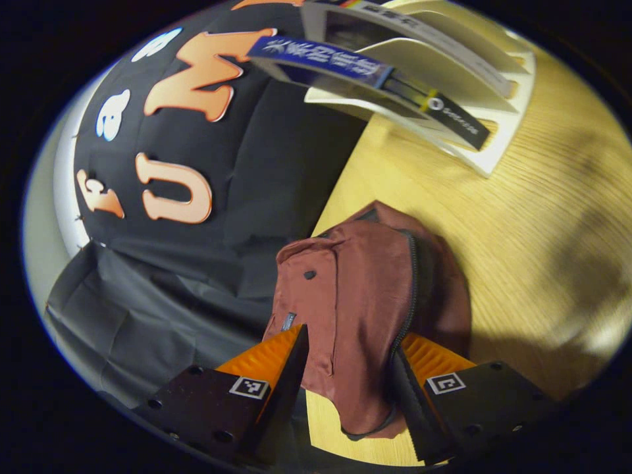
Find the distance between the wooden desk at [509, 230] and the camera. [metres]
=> Approximately 0.113 m.
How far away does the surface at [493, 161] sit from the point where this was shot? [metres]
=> Approximately 0.125 m.
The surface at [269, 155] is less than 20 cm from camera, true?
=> Nope.
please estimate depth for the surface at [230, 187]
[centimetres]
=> Approximately 63.5 cm.
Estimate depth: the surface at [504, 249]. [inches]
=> Approximately 4.5 in.
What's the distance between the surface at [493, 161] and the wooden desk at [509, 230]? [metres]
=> Approximately 0.073 m.
